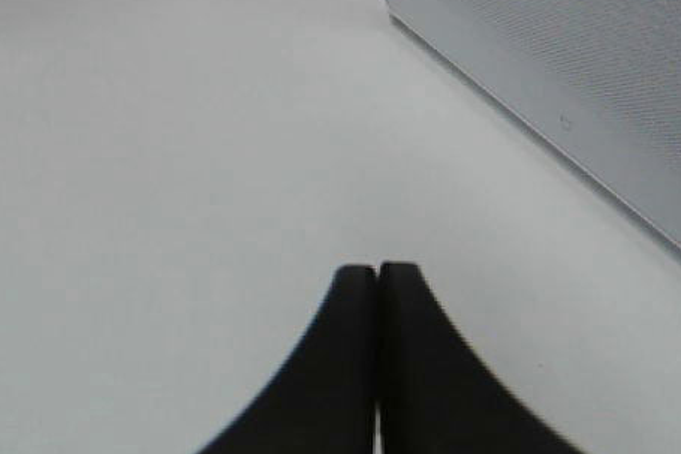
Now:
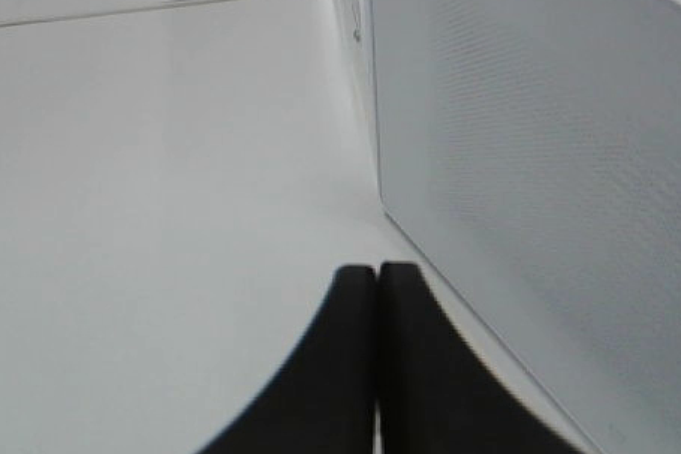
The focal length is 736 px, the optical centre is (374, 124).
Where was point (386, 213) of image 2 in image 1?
[392, 20]
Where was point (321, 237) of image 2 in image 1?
[338, 38]
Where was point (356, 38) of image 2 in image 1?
out of view
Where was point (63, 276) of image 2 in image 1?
[134, 70]
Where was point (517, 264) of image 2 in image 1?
[488, 4]
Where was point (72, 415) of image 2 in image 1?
[149, 153]
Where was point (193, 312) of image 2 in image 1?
[239, 88]
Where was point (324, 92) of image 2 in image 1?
out of view
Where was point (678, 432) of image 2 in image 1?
[601, 90]
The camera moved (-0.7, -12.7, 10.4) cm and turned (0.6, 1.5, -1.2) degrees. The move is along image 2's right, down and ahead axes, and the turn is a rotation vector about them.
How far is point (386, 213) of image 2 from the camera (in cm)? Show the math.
In image 1: (392, 20)
Lens distortion: small
Without the rotation = (392, 20) rotated by (-0.6, -1.5, 1.2) degrees = (375, 28)
Shift in y = 28 - 213 = -185 px
Pixels from centre = 28 - 124 = -96 px
Depth = (focal length * move down - pixels from centre * move ahead) / shift = (736 * (-12.7) - (-96) * 10.4) / (-185) = (-9347.2 - (-998.4)) / (-185) = -8348.8 / (-185) = 45.1 cm
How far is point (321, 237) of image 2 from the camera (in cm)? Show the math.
In image 1: (338, 38)
Lens distortion: small
Without the rotation = (338, 38) rotated by (-0.6, -1.5, 1.2) degrees = (320, 45)
Shift in y = 45 - 237 = -192 px
Pixels from centre = 45 - 124 = -79 px
Depth = (focal length * move down - pixels from centre * move ahead) / shift = (736 * (-12.7) - (-79) * 10.4) / (-192) = (-9347.2 - (-821.6)) / (-192) = -8525.6 / (-192) = 44.4 cm
